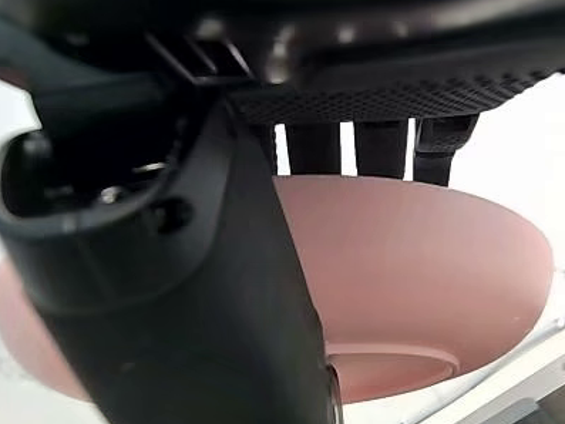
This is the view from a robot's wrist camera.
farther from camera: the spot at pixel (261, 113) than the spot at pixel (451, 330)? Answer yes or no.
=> no
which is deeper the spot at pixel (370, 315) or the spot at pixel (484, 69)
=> spot at pixel (370, 315)
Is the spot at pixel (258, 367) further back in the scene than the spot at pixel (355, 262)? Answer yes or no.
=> no
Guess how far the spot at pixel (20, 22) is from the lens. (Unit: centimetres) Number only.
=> 6.0
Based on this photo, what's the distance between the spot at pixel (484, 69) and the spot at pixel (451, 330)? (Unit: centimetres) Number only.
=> 6.3
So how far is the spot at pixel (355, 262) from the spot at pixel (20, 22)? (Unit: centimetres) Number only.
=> 6.5
